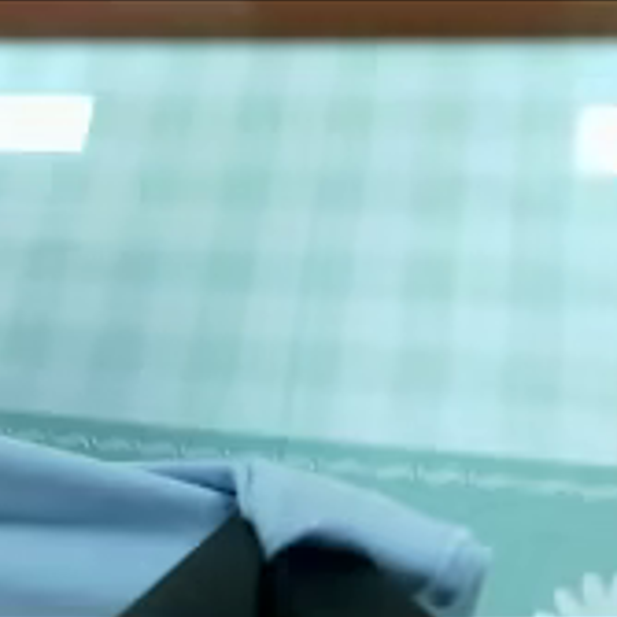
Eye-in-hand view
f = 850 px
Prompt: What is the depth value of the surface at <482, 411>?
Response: Around 62.8 cm.

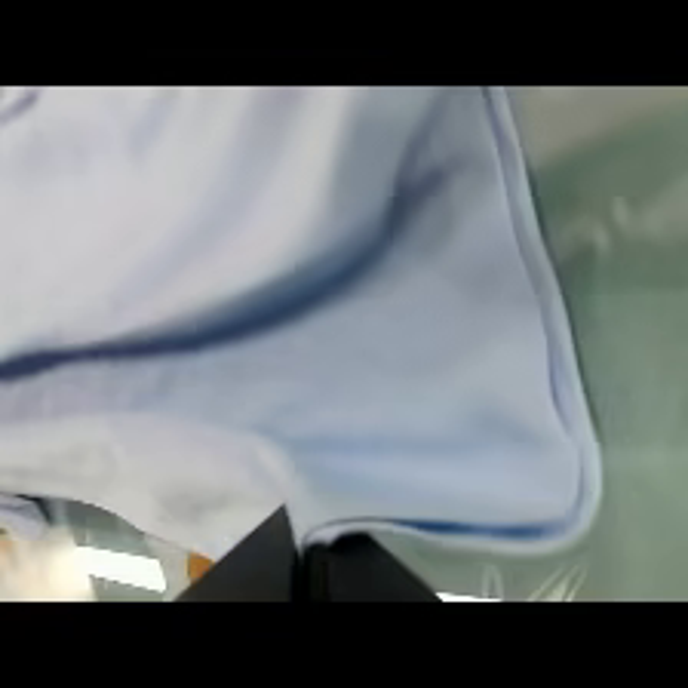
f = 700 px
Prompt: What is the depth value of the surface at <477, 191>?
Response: Around 20.6 cm.

